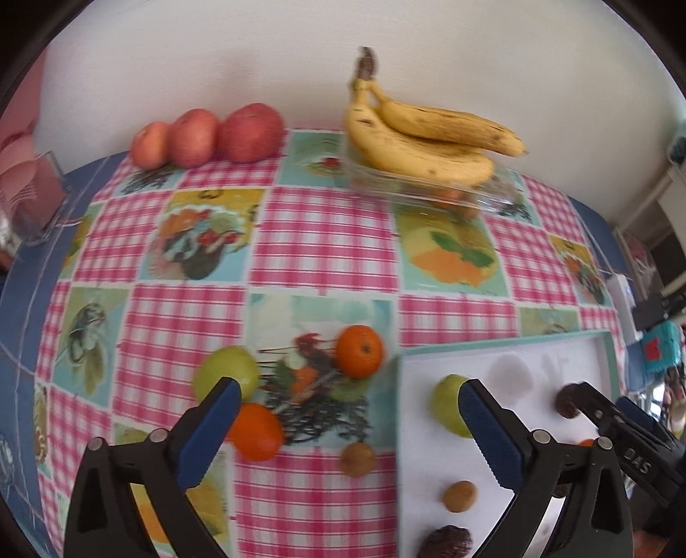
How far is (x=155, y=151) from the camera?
234 mm

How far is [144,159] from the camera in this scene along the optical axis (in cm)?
23.2

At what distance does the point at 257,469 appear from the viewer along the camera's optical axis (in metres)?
0.155

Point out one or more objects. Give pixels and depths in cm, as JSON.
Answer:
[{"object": "mandarin", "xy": [359, 351], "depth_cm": 17.1}]

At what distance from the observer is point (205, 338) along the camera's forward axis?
18.7 centimetres

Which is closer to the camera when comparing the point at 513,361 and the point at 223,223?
the point at 513,361

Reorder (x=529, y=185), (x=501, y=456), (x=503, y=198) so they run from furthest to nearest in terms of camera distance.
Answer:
1. (x=529, y=185)
2. (x=503, y=198)
3. (x=501, y=456)

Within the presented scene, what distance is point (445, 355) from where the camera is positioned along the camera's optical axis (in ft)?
0.630

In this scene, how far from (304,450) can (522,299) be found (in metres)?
0.245

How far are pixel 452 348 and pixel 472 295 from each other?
0.069 meters

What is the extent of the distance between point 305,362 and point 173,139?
0.302 m

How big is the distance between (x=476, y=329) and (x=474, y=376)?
4.2cm

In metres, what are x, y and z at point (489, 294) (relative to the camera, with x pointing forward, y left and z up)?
(0.226, -0.136, 0.008)

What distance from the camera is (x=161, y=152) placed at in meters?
0.240

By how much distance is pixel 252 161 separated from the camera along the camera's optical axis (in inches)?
10.49

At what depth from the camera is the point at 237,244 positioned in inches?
8.67

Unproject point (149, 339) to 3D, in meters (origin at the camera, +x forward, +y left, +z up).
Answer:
(0.179, 0.171, -0.032)

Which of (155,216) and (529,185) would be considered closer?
(155,216)
